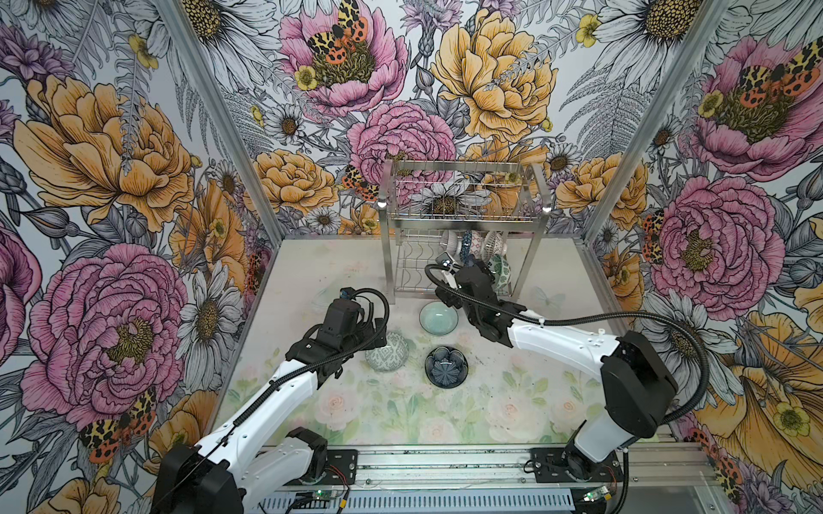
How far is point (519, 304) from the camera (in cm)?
64.3
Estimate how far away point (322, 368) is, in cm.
56.6
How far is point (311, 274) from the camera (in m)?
1.114
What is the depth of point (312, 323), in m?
0.992
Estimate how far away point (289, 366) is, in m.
0.542
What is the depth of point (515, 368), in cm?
91.1
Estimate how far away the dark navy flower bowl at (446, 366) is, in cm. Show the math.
Endpoints: (431, 351), (461, 382)
Actual size ≈ 11.3 cm
Apparent size = √((461 - 431)² + (382 - 351)²) = 43 px
Focal length ≈ 330 px
Distance from the camera = focal length × actual size / apparent size = 330 × 11.3 / 43 = 86.7 cm
